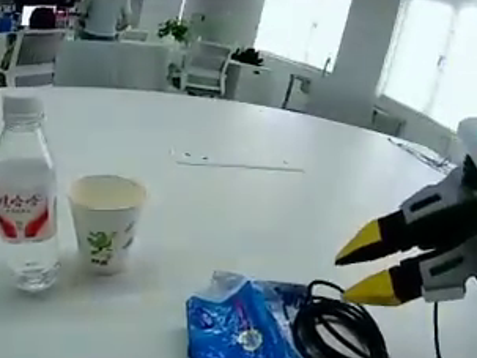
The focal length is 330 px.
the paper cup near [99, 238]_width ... 2.2 in
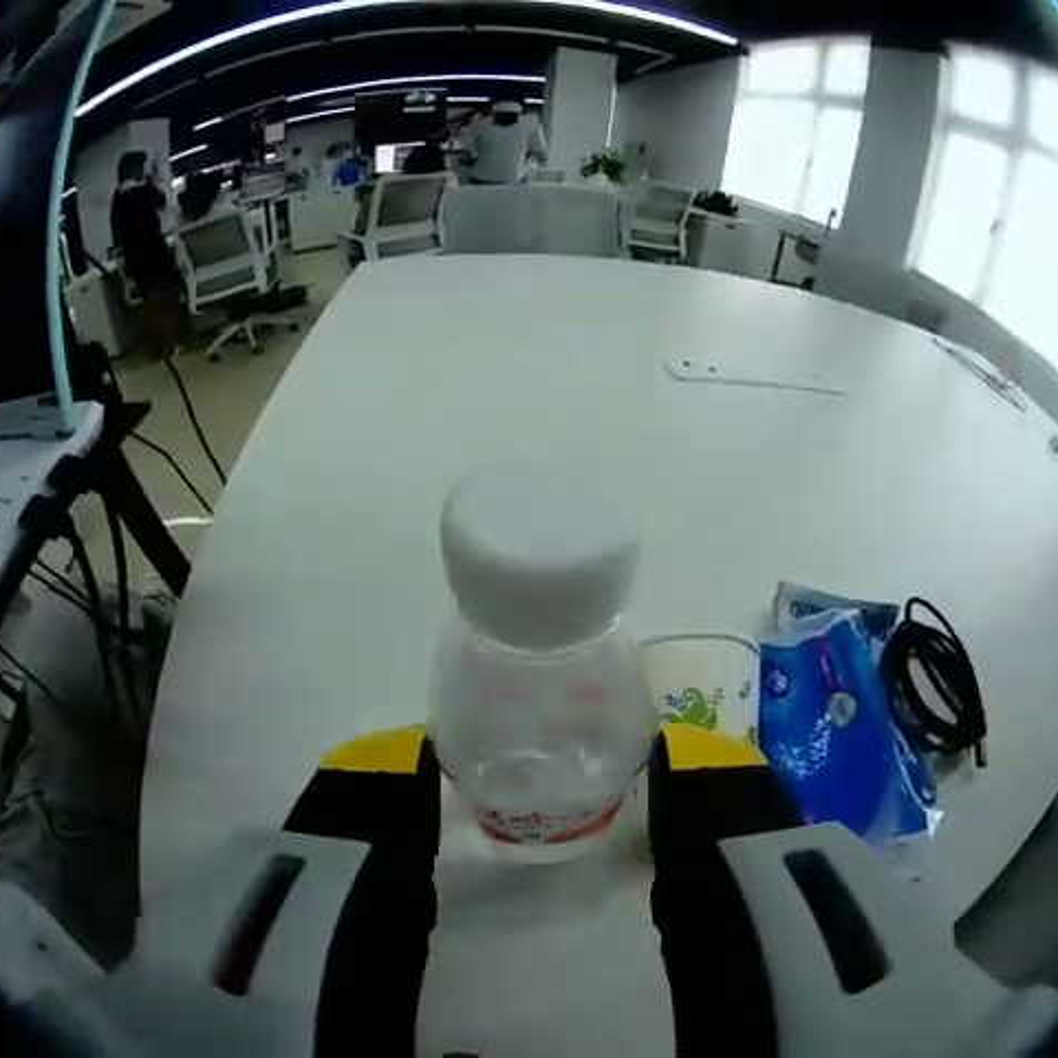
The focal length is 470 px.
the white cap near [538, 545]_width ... 1.1 in
